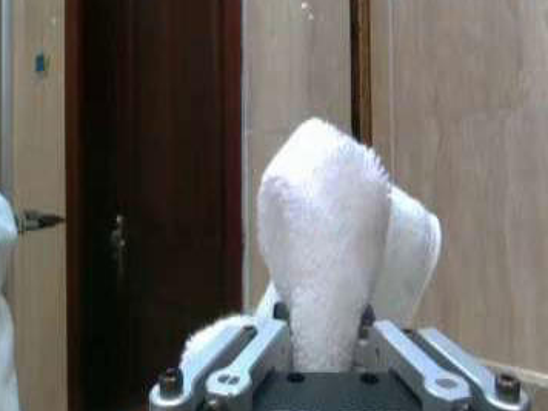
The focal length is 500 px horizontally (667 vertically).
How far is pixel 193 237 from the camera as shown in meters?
1.301

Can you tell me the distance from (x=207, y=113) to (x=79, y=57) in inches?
19.31

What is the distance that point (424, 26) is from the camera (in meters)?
0.811

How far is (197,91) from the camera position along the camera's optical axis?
127.4 cm

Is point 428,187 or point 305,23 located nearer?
point 428,187

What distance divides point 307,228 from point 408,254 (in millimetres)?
72

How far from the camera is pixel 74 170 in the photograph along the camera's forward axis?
150.1cm

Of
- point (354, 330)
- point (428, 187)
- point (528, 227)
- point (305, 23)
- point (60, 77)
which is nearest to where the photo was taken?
point (354, 330)

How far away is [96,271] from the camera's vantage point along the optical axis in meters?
1.539

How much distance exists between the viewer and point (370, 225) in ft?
0.644

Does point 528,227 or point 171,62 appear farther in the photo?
point 171,62

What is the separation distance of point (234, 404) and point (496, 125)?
27.90 inches

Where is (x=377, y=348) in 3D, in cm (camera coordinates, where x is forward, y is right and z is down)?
(17.3, 3.5, 3.6)

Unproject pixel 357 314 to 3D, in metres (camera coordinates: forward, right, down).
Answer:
(0.187, 0.031, 0.030)

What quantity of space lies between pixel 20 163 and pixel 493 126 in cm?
157.7

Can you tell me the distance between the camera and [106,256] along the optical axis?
5.081ft

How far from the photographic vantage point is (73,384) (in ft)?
5.015

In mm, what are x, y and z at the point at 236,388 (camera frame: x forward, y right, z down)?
(131, -9, 34)

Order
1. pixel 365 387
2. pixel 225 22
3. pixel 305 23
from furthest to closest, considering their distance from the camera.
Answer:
pixel 225 22, pixel 305 23, pixel 365 387

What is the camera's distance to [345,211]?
192mm

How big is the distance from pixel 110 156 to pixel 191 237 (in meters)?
0.412

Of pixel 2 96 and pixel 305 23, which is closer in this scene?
pixel 305 23

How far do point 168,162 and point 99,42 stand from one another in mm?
404
